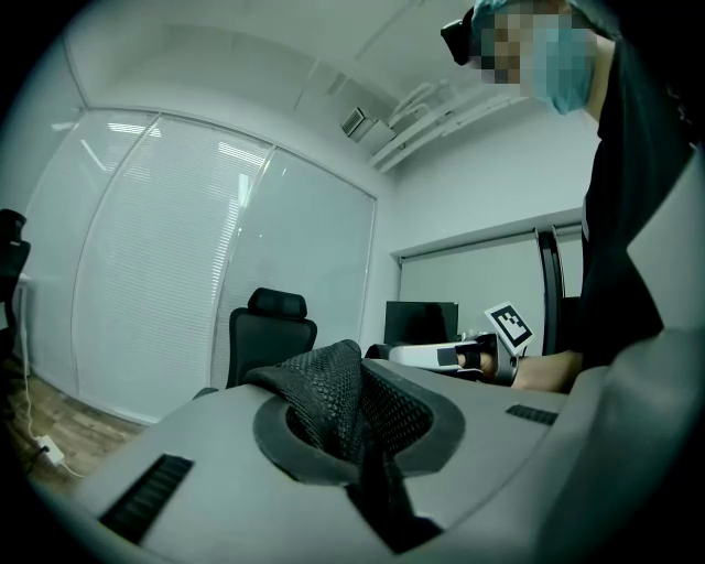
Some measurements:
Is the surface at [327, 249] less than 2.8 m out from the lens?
Yep
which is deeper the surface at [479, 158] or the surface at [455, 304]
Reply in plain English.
I'd go with the surface at [479, 158].
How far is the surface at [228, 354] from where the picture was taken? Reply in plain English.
Estimated at 0.91 m.
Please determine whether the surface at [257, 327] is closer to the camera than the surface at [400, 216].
Yep
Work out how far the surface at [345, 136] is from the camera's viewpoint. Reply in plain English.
Roughly 1.74 m from the viewpoint.
